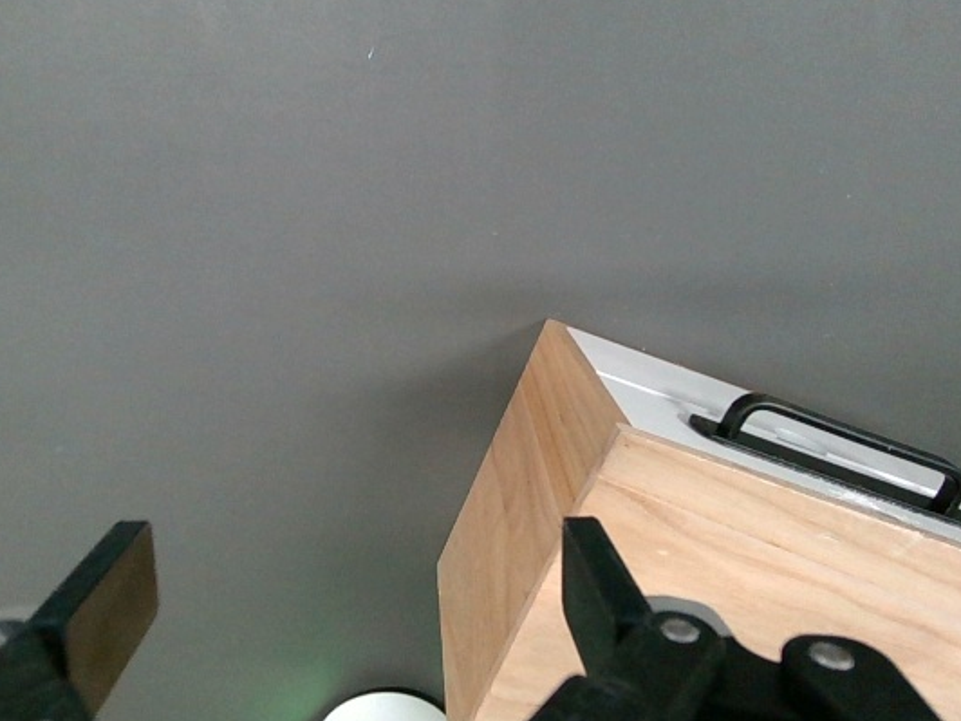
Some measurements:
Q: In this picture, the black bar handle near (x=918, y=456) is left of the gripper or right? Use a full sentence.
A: The side of the gripper that the black bar handle near (x=918, y=456) is on is the right.
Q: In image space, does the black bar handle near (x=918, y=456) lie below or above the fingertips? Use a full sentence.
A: The black bar handle near (x=918, y=456) appears above the fingertips in the image.
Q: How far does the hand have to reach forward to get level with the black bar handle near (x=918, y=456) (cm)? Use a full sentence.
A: The approach depth from the fingertips to the black bar handle near (x=918, y=456) is about 27.3 centimetres.
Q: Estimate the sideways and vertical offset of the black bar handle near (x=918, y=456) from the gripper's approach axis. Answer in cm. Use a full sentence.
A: Aligning the claw with the black bar handle near (x=918, y=456) in gripper coordinates takes 33.6 centimetres to the right and 6.1 centimetres down.
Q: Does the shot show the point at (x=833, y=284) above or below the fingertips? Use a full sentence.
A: In the shot, the point at (x=833, y=284) is above the fingertips.
